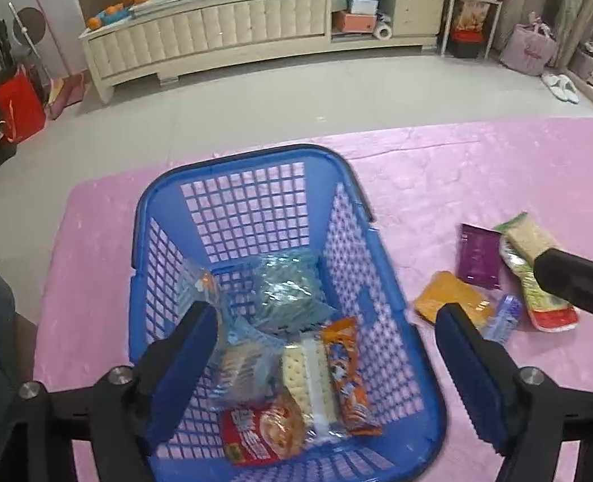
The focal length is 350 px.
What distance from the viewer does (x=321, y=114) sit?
1.179m

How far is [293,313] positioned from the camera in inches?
11.69

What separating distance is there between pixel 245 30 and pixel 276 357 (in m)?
1.374

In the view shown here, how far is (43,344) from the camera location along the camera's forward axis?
0.307m

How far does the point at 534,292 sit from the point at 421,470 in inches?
10.20

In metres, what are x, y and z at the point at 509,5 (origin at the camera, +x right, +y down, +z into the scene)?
(1.046, -1.156, 1.171)

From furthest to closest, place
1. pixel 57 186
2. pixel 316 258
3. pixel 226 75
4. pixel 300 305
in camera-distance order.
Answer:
1. pixel 226 75
2. pixel 57 186
3. pixel 316 258
4. pixel 300 305

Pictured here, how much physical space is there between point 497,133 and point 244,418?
522 millimetres

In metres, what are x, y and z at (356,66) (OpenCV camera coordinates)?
(0.257, -0.759, 1.360)

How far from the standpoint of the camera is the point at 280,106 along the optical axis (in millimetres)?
1214

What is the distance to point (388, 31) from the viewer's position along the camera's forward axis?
1.336 metres

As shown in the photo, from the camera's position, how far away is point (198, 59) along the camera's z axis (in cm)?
128.9

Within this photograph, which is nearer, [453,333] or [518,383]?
[518,383]

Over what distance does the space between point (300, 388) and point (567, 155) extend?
53.9cm

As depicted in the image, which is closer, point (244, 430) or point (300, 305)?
point (244, 430)

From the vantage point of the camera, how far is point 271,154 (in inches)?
10.79

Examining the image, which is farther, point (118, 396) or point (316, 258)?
point (316, 258)

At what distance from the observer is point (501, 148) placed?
0.442 meters

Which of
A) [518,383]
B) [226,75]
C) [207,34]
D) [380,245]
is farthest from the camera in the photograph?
[226,75]

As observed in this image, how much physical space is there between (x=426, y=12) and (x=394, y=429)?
167.5 cm

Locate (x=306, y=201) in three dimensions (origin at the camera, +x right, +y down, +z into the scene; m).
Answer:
(0.009, -0.036, 0.316)

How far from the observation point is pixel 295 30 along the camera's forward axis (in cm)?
127.9

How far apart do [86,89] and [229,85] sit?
86.5 cm
